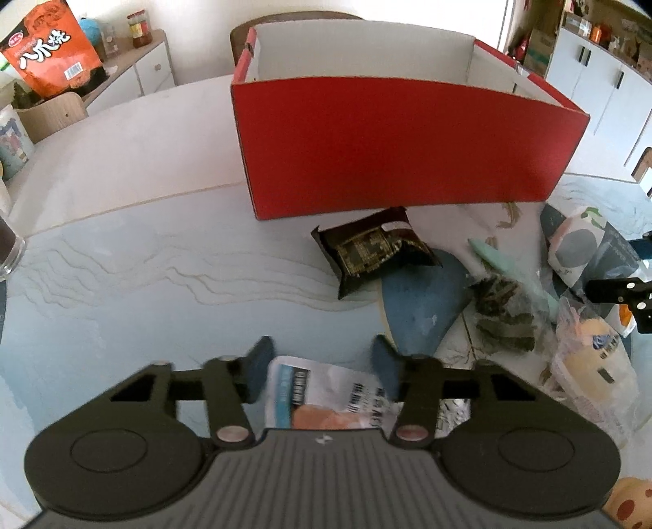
Depth-wise, the mint-green stick at <501, 260> or point <217, 169>: which comes first? -> the mint-green stick at <501, 260>
Let me know the depth of the dark foil packet at <375, 248>. -> about 17.3 centimeters
When you look at this photo, can you tell me which of the two, the red cardboard box at <408, 147> or point <367, 77>, is positioned farther away from the camera that took it? -> the red cardboard box at <408, 147>
Can you tell how far point <545, 385> is from the camera? -> about 14.0 centimeters
What's the distance between the dark foil packet at <375, 248> and the red cardboard box at <408, 147>? -> about 7.4 centimeters
Is point <251, 21> or point <111, 243> the nearer one? -> point <111, 243>
Tell me how far into the scene point <190, 336> sits, measured from the camera. -> about 17.2 centimeters
Please give distance of point <251, 21> from the mint-green stick at <501, 260>. -> about 102.3 centimeters
